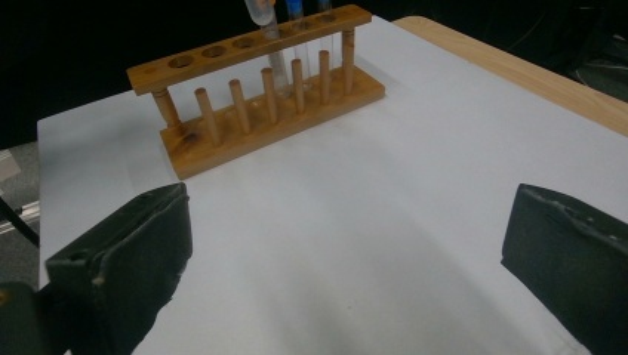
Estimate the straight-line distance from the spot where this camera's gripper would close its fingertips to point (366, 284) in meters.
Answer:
0.13

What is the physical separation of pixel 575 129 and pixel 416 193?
187mm

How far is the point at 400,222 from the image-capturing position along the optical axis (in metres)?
0.26

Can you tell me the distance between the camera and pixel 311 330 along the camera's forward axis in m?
0.20

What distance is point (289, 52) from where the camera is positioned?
0.46 m

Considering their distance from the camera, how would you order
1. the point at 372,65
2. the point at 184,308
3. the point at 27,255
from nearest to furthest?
the point at 184,308 → the point at 372,65 → the point at 27,255

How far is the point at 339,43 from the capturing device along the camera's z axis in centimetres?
47.2

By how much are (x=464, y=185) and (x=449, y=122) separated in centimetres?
9.0

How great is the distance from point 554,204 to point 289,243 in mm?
197

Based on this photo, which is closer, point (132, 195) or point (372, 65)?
point (132, 195)

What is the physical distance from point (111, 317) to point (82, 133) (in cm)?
38.4

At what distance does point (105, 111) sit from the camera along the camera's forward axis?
0.39m

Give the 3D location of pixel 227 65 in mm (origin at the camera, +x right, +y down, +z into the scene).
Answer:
(-77, -100, 287)

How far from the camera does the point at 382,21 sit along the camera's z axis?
51.9cm

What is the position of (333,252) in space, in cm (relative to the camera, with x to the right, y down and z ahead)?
(1.5, 5.6, 24.1)

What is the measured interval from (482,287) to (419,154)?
0.434 feet

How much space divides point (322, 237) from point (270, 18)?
0.659 ft

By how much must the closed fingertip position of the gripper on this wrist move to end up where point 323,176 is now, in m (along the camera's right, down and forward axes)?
(0.000, -0.007, 0.182)

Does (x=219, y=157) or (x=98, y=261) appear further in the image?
(x=219, y=157)

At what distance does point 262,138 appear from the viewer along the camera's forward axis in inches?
12.54

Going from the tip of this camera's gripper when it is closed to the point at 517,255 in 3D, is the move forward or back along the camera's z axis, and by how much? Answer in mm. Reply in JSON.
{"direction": "back", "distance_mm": 30}

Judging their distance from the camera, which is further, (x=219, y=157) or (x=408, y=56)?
(x=408, y=56)

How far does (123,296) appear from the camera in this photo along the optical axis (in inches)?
2.46

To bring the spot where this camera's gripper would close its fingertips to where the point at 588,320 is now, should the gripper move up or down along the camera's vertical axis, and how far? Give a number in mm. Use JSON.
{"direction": "down", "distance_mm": 23}

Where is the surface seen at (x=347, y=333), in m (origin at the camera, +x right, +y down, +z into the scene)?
(0.021, 0.098, 0.201)

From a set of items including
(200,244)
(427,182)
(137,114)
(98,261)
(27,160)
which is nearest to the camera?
(98,261)

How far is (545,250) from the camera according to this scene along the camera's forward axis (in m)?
0.07
